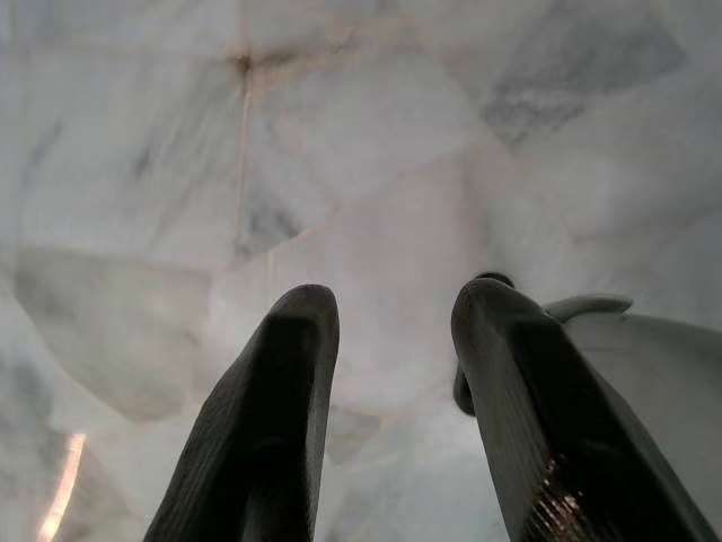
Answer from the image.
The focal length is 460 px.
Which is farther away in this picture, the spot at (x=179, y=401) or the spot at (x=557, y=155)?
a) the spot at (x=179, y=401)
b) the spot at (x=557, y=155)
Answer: a) the spot at (x=179, y=401)
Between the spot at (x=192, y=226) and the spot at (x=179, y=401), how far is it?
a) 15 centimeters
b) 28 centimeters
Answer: b) 28 centimeters
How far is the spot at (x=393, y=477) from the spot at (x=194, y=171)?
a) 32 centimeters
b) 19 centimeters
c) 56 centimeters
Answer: c) 56 centimeters
